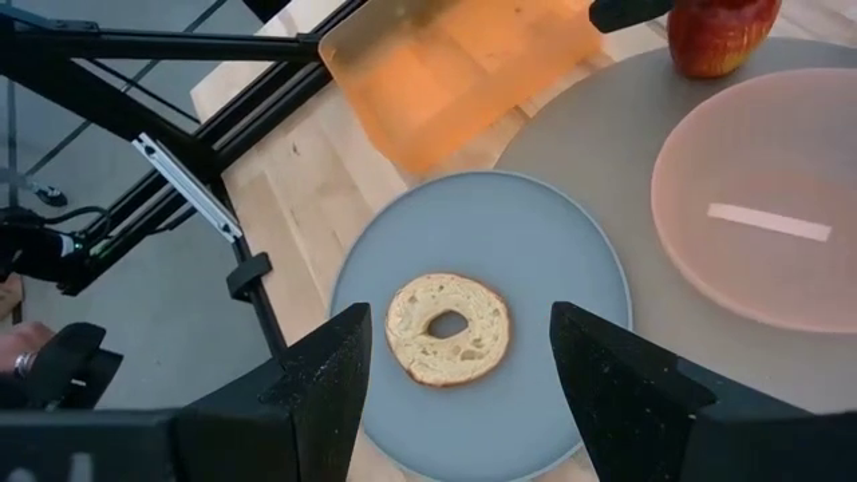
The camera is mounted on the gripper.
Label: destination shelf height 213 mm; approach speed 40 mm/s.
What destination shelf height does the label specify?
213 mm
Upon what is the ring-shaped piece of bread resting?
It is resting on a blue-grey plate.
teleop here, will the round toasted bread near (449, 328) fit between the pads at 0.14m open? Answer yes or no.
Yes.
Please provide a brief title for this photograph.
Robotic Gripper Above a Tabletop Meal Setting
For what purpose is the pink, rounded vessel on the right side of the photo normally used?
It is normally used for holding or serving food.
